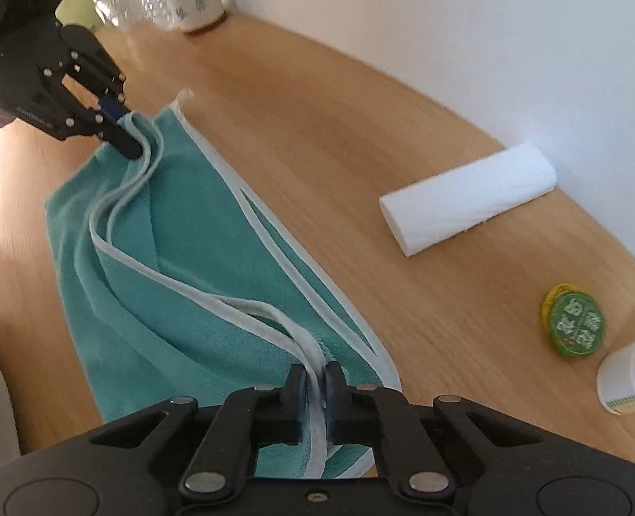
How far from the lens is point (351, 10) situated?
0.308m

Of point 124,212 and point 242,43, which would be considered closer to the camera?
point 124,212

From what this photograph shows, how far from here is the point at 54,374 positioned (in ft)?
0.838

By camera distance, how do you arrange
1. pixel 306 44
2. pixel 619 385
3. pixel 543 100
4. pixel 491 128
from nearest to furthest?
pixel 619 385 < pixel 543 100 < pixel 491 128 < pixel 306 44

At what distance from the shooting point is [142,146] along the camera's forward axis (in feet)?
0.982

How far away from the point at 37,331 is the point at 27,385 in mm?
53

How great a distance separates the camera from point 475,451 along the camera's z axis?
0.061 m

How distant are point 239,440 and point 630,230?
0.937ft

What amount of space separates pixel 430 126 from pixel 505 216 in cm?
10.1

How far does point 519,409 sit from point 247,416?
17.7cm

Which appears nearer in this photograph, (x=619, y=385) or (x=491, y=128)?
(x=619, y=385)

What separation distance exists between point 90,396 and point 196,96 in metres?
0.318

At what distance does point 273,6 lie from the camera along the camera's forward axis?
39.4cm

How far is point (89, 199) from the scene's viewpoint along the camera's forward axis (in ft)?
0.991

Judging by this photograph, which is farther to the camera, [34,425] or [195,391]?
[34,425]

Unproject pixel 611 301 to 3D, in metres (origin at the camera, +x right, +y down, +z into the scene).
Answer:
(0.199, 0.025, 0.198)

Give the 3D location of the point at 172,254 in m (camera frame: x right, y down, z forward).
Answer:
(-0.107, -0.004, 0.266)

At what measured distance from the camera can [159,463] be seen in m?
0.060

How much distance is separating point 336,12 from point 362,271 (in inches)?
10.64

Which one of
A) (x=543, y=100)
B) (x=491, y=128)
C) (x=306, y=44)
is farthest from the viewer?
(x=306, y=44)

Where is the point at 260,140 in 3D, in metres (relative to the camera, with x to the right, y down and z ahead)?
(-0.049, -0.103, 0.319)

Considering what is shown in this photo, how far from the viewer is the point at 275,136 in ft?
1.043

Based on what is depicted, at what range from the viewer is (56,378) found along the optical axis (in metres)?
0.253
